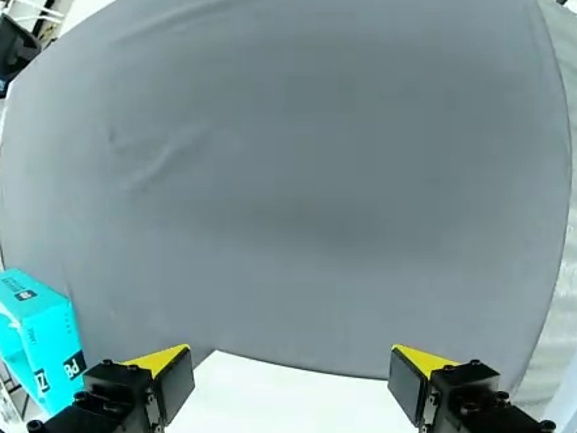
Query: does the white box seen at x=270, y=423 exceed 0.5 m in distance from the camera
Result: no
Query: Can you tell how far the spot at pixel x=274, y=206 is from the camera? I need it in m. Roughly is fine.
Result: 0.33 m
Query: What distance separates the spot at pixel x=98, y=88 from the camera? I need it in m. Roughly is fine.
Result: 0.40 m
Query: From the spot at pixel x=291, y=128, how far is the white box seen at x=270, y=423? I need it in m. Roughly is fine.
Result: 0.34 m
Query: The spot at pixel x=98, y=88 is how far from the spot at pixel x=489, y=291? I need it in m. Roughly is fine.
Result: 0.71 m
Query: How far off is the spot at pixel x=194, y=38 from whoever took this picture? I need it in m. Roughly is fine.
Result: 0.34 m
Query: Is the separation between the spot at pixel x=291, y=128 and the camera under 0.54 m?
Result: yes
Query: Is the spot at pixel x=309, y=37 in excess of 0.56 m from the lens?
Result: no
